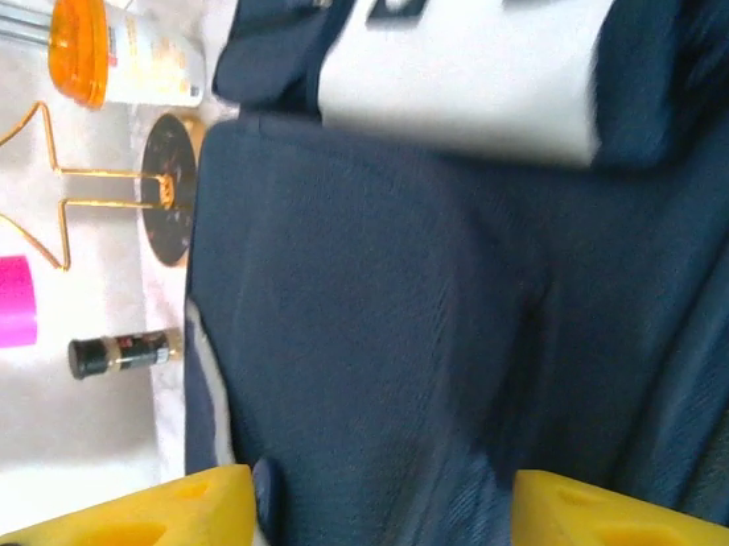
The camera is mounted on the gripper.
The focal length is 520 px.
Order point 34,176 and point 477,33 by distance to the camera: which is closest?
Point 477,33.
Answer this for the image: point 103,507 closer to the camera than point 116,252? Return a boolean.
True
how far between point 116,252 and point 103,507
71.5 centimeters.
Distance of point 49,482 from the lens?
63.9 centimeters.
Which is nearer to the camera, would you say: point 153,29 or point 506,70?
Point 506,70.
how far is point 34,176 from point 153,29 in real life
31.4 centimeters.
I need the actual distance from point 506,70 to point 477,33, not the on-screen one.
1.6 centimeters.
